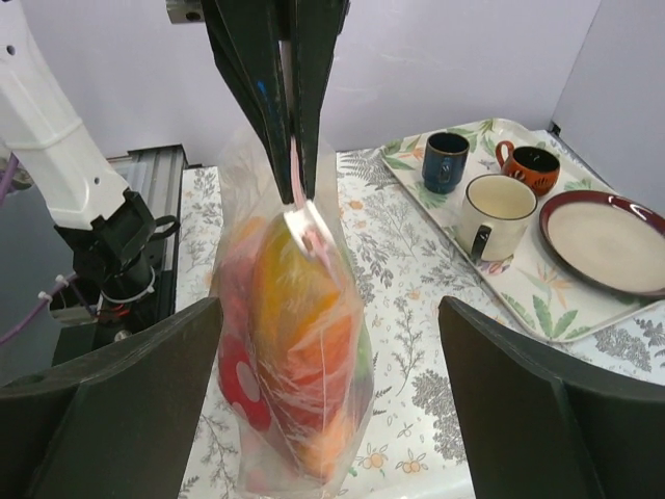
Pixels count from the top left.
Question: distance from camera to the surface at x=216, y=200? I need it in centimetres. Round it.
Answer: Its depth is about 65cm.

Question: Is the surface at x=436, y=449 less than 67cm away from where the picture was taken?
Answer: yes

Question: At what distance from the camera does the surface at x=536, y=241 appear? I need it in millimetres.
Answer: It's about 585mm away.

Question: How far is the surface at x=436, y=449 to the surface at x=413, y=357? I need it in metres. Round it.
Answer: Just about 0.10m.

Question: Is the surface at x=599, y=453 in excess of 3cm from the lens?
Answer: yes

